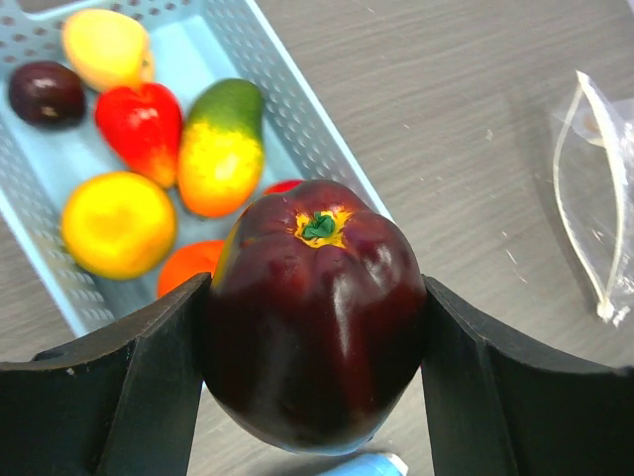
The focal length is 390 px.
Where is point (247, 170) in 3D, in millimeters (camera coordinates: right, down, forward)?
(-52, -52, 291)

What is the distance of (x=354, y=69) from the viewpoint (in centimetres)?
40.2

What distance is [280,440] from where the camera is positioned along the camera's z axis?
0.106 metres

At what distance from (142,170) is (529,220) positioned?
1.268 ft

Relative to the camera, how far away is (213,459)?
0.973 ft

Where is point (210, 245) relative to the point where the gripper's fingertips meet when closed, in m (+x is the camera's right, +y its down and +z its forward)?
(-0.074, -0.013, 0.129)

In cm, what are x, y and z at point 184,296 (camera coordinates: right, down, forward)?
(-4.0, 1.7, 11.8)

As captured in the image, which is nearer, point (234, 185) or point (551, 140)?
point (234, 185)

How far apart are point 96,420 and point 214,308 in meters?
0.047

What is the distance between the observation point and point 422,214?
0.388 meters

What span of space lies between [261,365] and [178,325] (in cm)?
2.6

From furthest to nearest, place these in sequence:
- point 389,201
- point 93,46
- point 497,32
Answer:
point 497,32 > point 389,201 > point 93,46

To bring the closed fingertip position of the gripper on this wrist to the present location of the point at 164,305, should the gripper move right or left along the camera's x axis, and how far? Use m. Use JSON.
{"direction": "left", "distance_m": 0.040}

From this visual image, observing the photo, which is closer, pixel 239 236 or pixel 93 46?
pixel 239 236

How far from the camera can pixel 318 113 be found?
286 millimetres

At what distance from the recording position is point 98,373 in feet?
0.222

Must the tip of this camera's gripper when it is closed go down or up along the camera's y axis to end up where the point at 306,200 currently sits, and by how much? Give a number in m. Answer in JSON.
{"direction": "up", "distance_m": 0.028}

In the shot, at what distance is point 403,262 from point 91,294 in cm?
23.9

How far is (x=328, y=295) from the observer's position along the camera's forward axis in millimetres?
95

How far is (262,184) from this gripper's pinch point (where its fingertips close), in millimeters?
213

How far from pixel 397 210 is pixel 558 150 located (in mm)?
222

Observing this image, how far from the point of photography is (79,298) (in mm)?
240

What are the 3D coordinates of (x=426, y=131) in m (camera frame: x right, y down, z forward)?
(0.115, -0.114, 0.410)

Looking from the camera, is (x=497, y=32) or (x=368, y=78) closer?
(x=368, y=78)

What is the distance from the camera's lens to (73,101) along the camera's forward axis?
0.292 meters

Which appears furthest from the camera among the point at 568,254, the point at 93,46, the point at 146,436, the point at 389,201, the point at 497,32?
the point at 497,32

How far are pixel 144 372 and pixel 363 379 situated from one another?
52mm
